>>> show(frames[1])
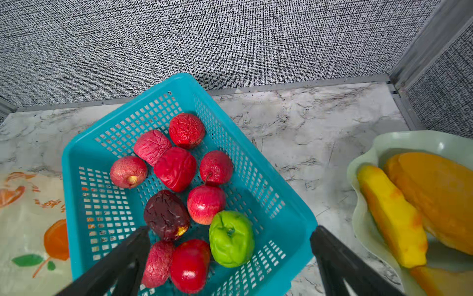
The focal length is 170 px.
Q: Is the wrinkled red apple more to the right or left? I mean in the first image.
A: left
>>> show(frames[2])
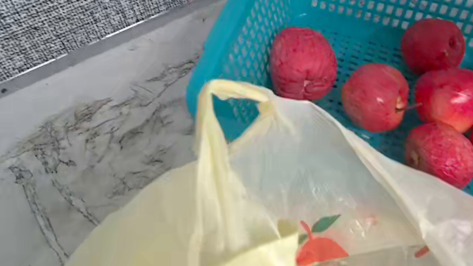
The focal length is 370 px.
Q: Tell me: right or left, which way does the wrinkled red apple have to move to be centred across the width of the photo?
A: left
